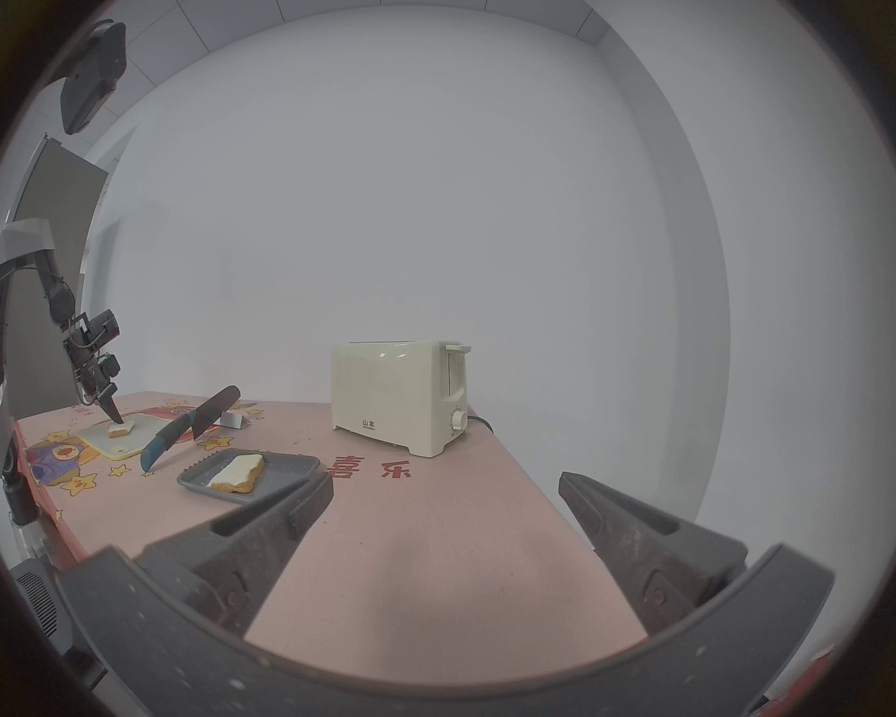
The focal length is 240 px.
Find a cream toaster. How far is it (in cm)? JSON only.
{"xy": [395, 395], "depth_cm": 33.9}
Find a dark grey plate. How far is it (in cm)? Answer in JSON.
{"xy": [279, 467], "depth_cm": 25.6}
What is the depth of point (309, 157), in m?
0.563
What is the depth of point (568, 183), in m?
0.667
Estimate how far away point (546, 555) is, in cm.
14.4
